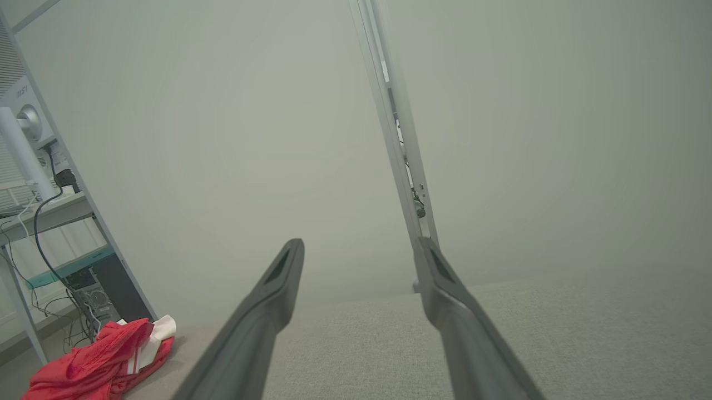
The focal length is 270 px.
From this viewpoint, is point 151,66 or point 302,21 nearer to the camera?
point 302,21

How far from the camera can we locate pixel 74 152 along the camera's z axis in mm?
846

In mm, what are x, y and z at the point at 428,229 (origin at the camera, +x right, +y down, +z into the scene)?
(192, 18, 723)

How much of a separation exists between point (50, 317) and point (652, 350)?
3.247 meters

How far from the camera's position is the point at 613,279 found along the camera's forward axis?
1.238 ft

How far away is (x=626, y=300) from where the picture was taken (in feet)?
1.078

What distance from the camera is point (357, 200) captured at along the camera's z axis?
728 mm

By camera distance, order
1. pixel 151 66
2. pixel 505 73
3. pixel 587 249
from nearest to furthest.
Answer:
1. pixel 505 73
2. pixel 587 249
3. pixel 151 66

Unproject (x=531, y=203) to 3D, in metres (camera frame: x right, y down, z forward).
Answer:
(0.418, -0.044, 0.644)

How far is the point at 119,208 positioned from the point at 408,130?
93.5 cm

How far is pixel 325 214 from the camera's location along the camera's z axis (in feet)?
2.482

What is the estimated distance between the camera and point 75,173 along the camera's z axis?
870 millimetres

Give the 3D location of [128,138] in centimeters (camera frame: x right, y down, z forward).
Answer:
(-67.1, -24.9, 79.3)

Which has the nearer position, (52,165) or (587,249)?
(587,249)

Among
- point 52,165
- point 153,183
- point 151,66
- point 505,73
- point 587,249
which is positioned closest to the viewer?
point 505,73

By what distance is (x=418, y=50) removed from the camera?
0.597m

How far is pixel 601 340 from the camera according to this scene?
283 millimetres

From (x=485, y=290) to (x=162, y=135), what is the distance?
2.958 ft

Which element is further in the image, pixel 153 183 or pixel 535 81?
pixel 153 183

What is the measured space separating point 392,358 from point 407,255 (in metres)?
0.428

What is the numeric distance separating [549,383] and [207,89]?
34.76 inches

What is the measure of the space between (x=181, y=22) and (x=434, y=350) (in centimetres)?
91.0

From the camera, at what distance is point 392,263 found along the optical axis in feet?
2.513
